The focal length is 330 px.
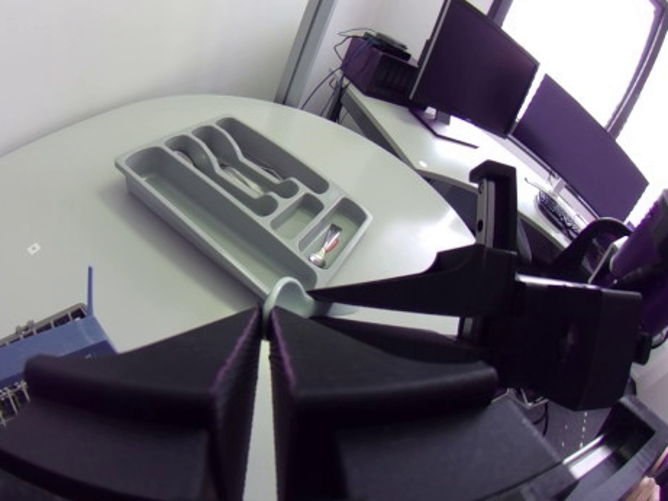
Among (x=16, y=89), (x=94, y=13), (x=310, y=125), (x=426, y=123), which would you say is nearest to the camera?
(x=16, y=89)

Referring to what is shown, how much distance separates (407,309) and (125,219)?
0.436 m

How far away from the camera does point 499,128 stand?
1348 mm

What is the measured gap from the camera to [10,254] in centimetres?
27.9

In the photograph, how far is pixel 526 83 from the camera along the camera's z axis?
1.200 metres

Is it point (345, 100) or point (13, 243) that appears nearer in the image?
point (13, 243)

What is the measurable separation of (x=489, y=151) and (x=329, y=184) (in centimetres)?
125.6

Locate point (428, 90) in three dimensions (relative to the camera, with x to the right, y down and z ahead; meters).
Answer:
(0.371, -0.573, 1.078)

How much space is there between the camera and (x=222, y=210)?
1.518ft

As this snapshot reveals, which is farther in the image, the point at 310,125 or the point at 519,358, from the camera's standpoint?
the point at 310,125

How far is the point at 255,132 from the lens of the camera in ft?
1.956

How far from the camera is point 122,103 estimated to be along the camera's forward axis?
0.596m

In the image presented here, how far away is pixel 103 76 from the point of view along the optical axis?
0.495m

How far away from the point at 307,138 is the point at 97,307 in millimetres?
620

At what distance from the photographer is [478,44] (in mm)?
983

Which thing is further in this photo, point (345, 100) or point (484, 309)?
point (345, 100)

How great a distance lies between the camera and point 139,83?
606 mm

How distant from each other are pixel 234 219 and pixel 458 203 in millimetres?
1046

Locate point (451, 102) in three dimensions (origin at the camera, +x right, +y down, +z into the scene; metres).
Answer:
(0.489, -0.567, 1.152)

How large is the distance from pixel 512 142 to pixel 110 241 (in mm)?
2031

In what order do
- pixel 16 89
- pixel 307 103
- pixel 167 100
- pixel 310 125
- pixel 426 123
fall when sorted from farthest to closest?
pixel 307 103 > pixel 426 123 > pixel 310 125 > pixel 167 100 > pixel 16 89

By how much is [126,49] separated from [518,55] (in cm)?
144.2

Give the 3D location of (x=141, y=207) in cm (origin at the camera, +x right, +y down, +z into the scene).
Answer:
(-28.9, -6.3, 43.2)
